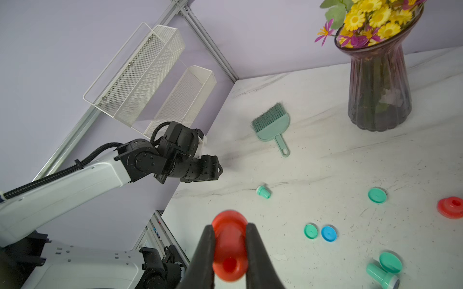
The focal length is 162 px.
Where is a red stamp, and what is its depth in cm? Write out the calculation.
Position in the image: (229, 250)
Endpoints: (215, 246), (245, 246)
Apparent size = 245 - 215 = 30 px
Physical size ≈ 1.4 cm
Depth = focal length × physical size / apparent size = 162 × 1.4 / 30 = 7.6 cm
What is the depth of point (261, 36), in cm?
59.5
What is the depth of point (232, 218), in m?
0.092
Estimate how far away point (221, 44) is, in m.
0.734
